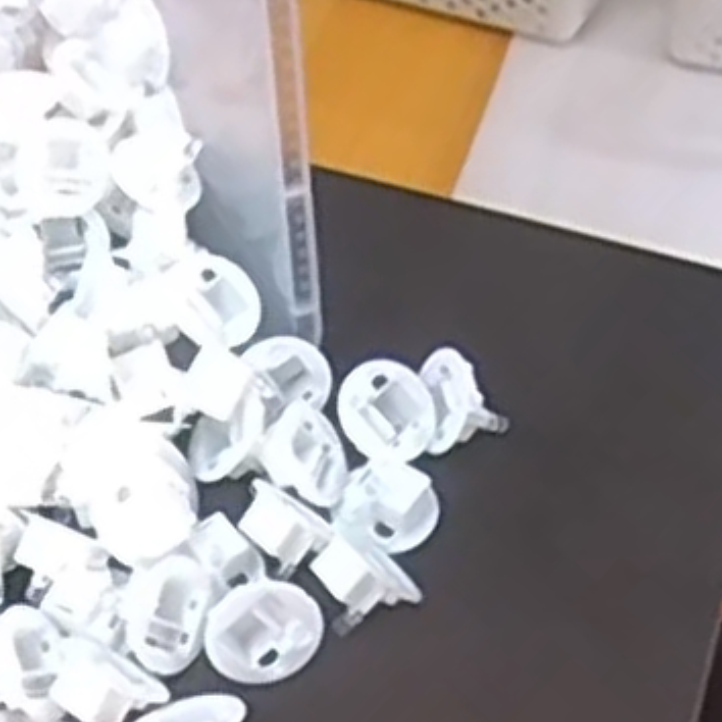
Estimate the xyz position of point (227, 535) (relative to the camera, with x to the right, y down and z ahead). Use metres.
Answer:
(-0.040, 0.052, 0.398)

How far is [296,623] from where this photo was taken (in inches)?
14.93

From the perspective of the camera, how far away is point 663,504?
16.84 inches

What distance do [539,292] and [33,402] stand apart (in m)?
0.18

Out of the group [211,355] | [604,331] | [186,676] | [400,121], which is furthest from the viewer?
[400,121]

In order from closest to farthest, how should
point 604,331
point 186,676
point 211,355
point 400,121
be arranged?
1. point 186,676
2. point 211,355
3. point 604,331
4. point 400,121

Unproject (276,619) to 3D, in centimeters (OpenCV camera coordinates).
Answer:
(-2.4, 7.4, 38.1)

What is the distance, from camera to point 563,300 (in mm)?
483

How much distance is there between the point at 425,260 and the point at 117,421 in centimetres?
13.4

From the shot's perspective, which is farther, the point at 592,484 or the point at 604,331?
the point at 604,331

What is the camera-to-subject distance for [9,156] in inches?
18.17

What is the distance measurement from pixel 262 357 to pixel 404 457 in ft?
0.18

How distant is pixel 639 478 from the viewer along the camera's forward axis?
0.43 meters

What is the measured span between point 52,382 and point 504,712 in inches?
6.74

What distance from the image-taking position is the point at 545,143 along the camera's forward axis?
3.000ft

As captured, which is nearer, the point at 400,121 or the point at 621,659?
the point at 621,659

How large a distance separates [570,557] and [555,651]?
33 mm

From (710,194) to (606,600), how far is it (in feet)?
1.86

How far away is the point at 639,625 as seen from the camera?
39.8 cm

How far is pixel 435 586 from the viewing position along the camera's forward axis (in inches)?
15.96

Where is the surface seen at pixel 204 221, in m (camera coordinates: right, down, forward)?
(-0.056, -0.050, 0.482)

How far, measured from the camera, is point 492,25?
39.29 inches

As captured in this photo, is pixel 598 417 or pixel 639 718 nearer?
pixel 639 718
